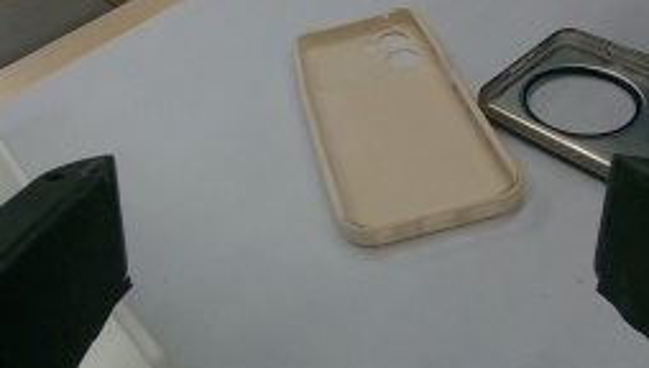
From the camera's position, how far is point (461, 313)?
0.686 feet

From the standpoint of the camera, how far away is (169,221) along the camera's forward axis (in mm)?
266

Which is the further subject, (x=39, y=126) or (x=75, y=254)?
(x=39, y=126)

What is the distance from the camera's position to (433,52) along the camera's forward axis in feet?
1.049

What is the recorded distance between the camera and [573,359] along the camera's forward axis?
0.191 metres

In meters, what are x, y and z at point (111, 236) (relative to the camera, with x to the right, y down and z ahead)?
(-0.034, 0.008, 0.089)

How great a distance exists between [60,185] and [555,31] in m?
0.302

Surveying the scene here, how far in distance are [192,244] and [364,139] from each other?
0.098 m

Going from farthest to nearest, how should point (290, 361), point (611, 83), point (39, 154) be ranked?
point (39, 154)
point (611, 83)
point (290, 361)

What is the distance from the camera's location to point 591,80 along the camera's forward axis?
0.286 metres

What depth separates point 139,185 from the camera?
28.8cm

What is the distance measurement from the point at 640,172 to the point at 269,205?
19.3 cm

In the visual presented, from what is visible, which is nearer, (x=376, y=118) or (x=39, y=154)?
(x=376, y=118)

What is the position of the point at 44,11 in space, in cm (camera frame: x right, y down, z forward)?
(-111.0, -68.4, 212.6)

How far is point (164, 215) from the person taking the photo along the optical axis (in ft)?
0.883

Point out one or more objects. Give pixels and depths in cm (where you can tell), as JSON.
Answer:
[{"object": "beige phone case", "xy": [404, 126], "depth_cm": 28.4}, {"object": "clear phone case", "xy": [617, 111]}]

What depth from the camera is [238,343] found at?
0.215 meters

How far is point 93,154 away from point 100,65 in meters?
0.103
